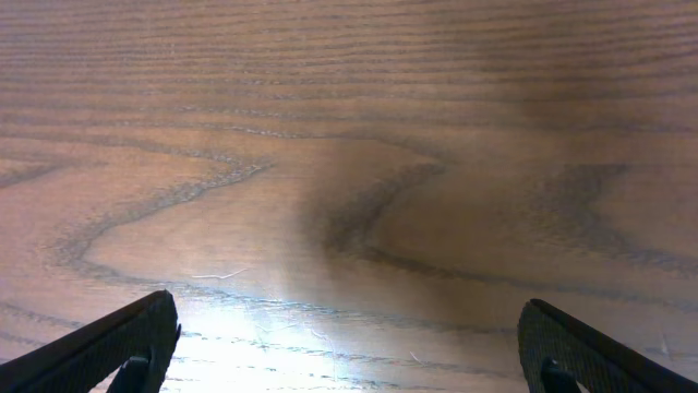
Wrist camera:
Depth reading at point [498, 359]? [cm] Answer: roughly 14.8 cm
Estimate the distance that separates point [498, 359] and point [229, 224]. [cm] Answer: roughly 13.4 cm
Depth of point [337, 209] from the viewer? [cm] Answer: roughly 16.5 cm
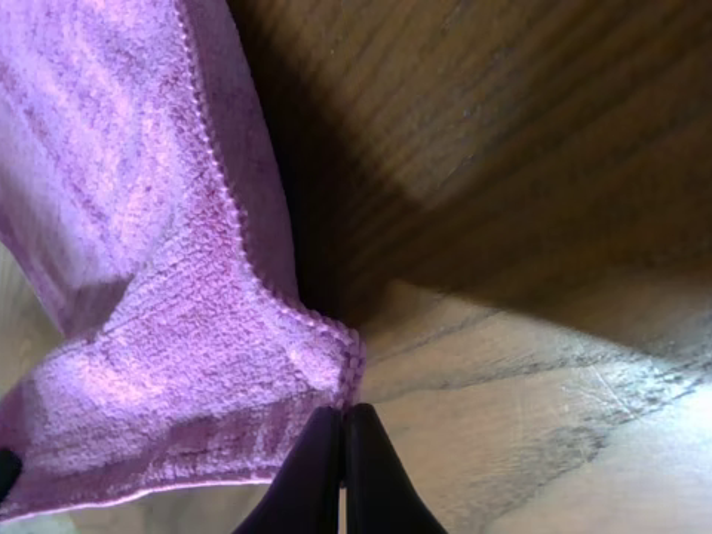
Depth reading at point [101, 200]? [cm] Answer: roughly 20.0 cm
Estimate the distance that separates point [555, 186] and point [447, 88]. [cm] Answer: roughly 2.7 cm
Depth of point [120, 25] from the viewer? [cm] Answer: roughly 14.5 cm
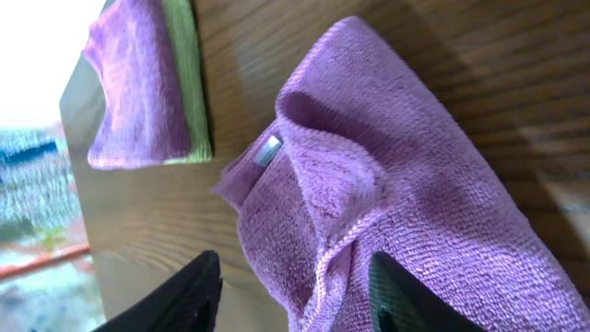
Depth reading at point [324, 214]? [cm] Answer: roughly 13.9 cm
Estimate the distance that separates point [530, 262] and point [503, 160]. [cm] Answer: roughly 3.8 cm
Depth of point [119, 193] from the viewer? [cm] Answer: roughly 45.6 cm
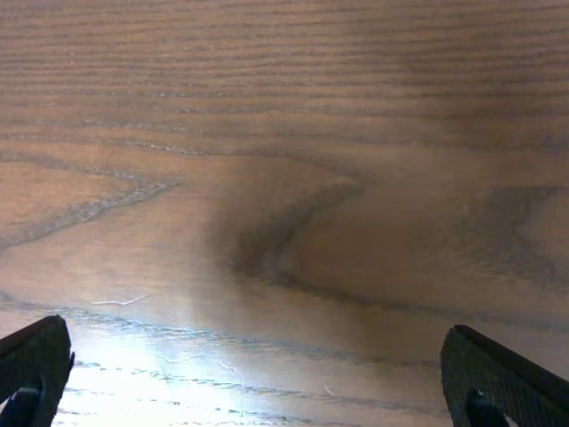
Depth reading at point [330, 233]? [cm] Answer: roughly 16.6 cm
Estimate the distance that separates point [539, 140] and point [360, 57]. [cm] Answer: roughly 8.3 cm
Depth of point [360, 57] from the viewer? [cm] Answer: roughly 17.7 cm
